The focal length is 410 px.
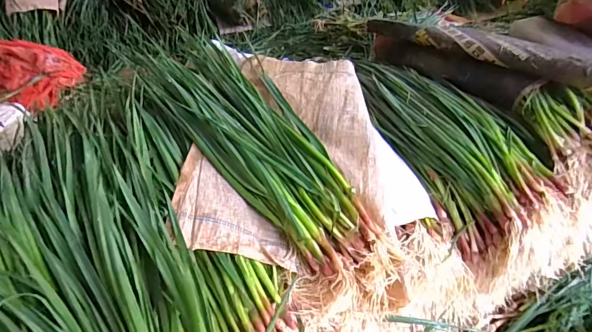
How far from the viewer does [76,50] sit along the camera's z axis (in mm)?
1714

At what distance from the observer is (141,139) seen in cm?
64.5

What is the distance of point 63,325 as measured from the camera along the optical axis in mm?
421

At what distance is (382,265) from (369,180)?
0.150 m

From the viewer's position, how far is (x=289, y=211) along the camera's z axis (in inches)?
22.55

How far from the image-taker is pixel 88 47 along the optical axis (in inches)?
68.23

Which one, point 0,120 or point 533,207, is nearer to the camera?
point 533,207

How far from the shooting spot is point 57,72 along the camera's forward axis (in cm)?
153.4

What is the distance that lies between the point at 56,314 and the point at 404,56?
3.258ft

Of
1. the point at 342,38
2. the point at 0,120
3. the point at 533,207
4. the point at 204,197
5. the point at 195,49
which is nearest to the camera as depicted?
the point at 204,197

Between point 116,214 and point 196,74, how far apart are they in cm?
34.9

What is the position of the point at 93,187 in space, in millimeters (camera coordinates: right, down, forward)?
(-276, 30, 555)

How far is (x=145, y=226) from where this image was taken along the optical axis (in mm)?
520

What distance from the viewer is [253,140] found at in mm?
664

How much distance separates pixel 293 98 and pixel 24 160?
0.462 meters

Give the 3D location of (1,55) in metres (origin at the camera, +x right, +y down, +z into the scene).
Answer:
(-1.088, -0.410, 1.500)

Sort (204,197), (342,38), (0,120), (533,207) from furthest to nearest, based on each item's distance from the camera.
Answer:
(342,38) → (0,120) → (533,207) → (204,197)

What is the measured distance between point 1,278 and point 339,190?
44.9cm

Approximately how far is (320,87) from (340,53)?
39.52 inches

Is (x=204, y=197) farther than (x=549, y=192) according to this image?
No

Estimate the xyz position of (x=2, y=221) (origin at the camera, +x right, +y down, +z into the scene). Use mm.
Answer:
(-371, 71, 513)

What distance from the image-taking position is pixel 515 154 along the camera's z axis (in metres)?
0.770

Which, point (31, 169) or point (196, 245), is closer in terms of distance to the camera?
point (196, 245)
